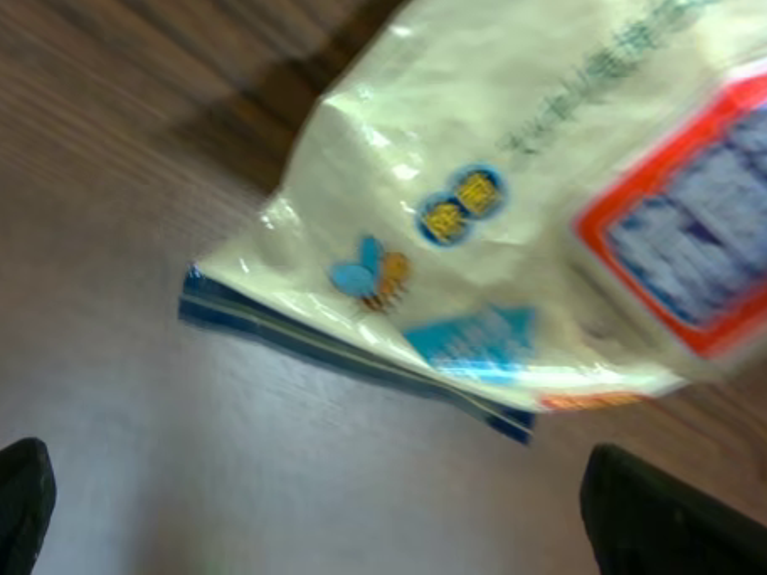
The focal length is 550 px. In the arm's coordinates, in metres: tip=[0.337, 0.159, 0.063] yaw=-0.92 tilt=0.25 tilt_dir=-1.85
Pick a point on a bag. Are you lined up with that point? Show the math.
Bag: at (552, 229)
Where the gripper would land: (289, 327)
Gap right in the picture: about 0.058 m
Gap up in the picture: about 0.022 m
Picture right, in the arm's axes = (cos(yaw), sin(yaw)) = (cos(-0.92), sin(-0.92)) = (0.606, -0.796)
Picture up, in the arm's axes = (-sin(yaw), cos(yaw)) = (0.796, 0.606)
Move = gap right * picture right + gap up * picture up = 0.058 * (0.606, -0.796) + 0.022 * (0.796, 0.606) = (0.053, -0.033) m
New position = tip + move = (0.337, 0.159) + (0.053, -0.033) = (0.390, 0.126) m
Distance to move = sqrt(0.053^2 + (-0.033)^2) = 0.062 m
Lined up (within 0.02 m)? 0.062 >= 0.02, so no
